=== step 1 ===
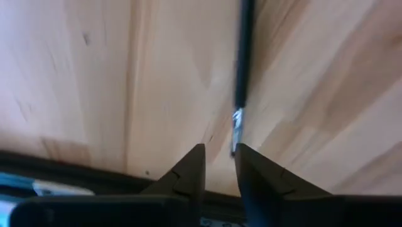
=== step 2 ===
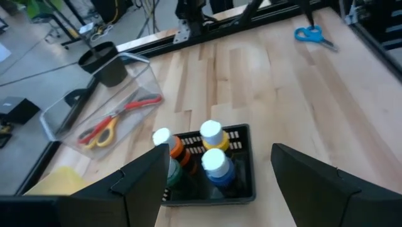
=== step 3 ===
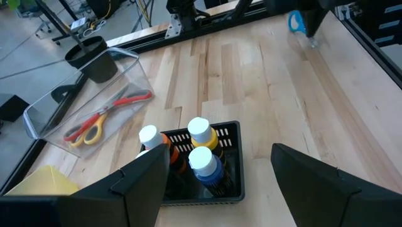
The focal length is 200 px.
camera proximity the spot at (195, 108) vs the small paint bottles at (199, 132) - the small paint bottles at (199, 132)
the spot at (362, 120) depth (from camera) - 28.9cm
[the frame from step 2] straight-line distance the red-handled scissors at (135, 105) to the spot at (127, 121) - 4.1cm
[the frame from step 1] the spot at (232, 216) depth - 20.4cm
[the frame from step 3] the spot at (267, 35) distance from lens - 50.0cm
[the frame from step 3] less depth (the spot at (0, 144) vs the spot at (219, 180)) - the spot at (219, 180)
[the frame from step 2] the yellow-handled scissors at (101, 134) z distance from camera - 41.2cm
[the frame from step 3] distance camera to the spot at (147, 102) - 47.6cm
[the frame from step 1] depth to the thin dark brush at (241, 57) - 10.6cm
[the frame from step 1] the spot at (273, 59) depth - 10.6cm
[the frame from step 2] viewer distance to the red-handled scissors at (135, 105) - 44.3cm
